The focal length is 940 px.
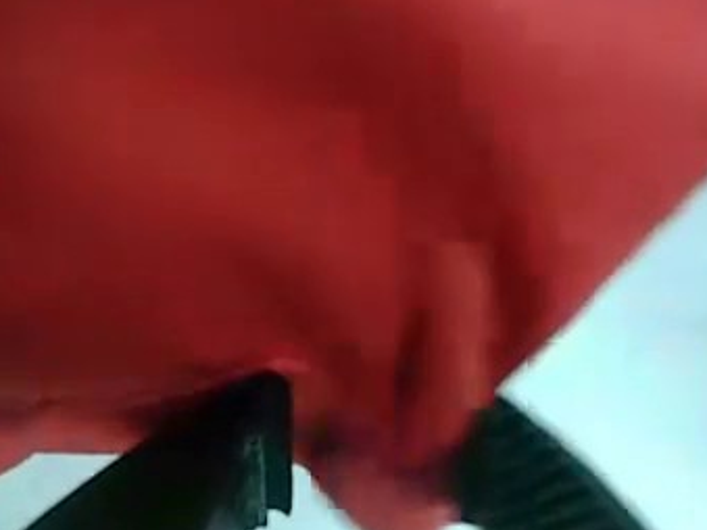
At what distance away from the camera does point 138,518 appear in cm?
10.2

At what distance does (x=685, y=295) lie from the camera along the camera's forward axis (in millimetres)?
96

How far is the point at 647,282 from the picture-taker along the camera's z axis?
0.096m

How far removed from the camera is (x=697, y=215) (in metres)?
0.091

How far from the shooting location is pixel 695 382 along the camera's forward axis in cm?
10.2

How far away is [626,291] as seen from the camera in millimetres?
97

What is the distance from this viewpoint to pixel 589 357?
0.330 ft

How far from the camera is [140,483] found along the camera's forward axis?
10.7 cm
